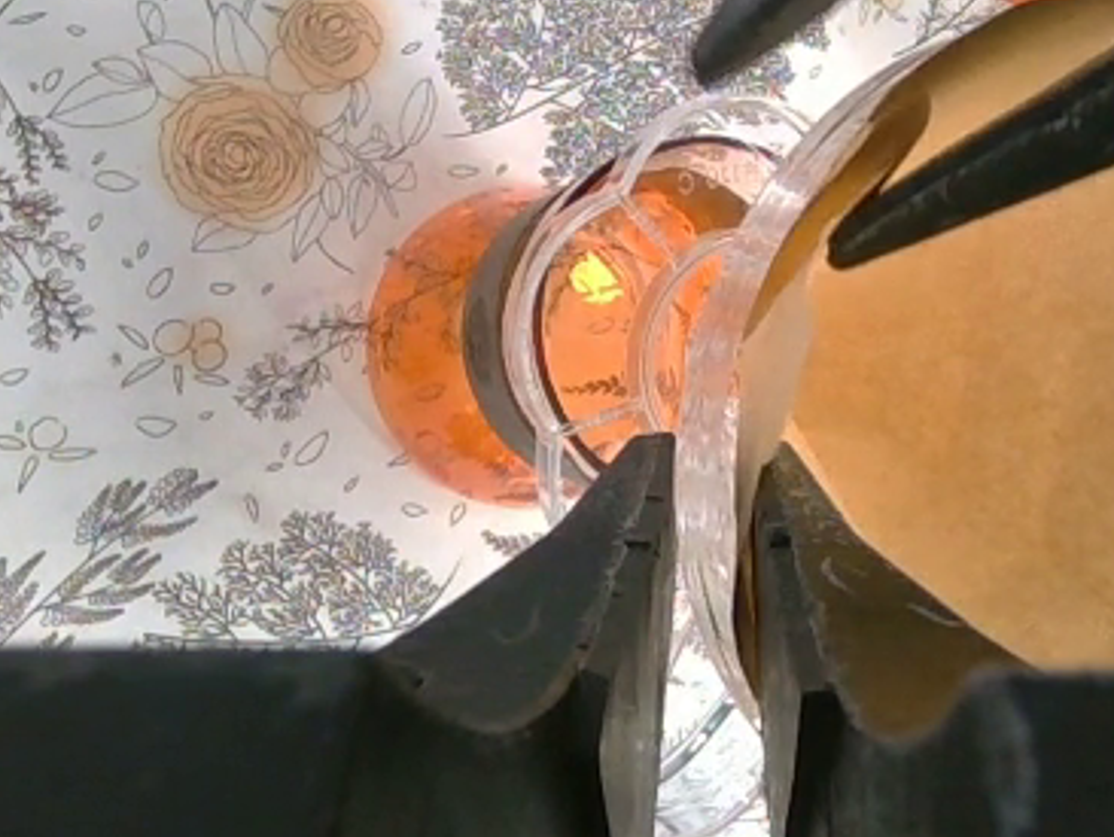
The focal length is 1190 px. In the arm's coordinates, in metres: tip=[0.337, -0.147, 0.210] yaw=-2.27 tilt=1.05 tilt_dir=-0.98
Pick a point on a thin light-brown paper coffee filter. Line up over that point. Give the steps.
Thin light-brown paper coffee filter: pixel (1082, 409)
Spot straight below the gripper: (411, 460)
Gap right in the picture ≈ 0.063 m
Gap up in the picture ≈ 0.009 m
Picture right, in the arm's axes = (cos(yaw), sin(yaw)) = (cos(-2.27), sin(-2.27)) = (-0.644, -0.765)
Picture up, in the arm's axes = (-sin(yaw), cos(yaw)) = (0.765, -0.644)
Move = gap right × picture right + gap up × picture up = 0.063 × (-0.644, -0.765) + 0.009 × (0.765, -0.644) = (-0.034, -0.054) m
Target = tip + move = (0.337, -0.147) + (-0.034, -0.054) = (0.303, -0.201) m
Distance to move = √((-0.034)² + (-0.054)²) = 0.064 m
Lined up before moving (within 0.02 m)? 0.064 ≥ 0.02, so no
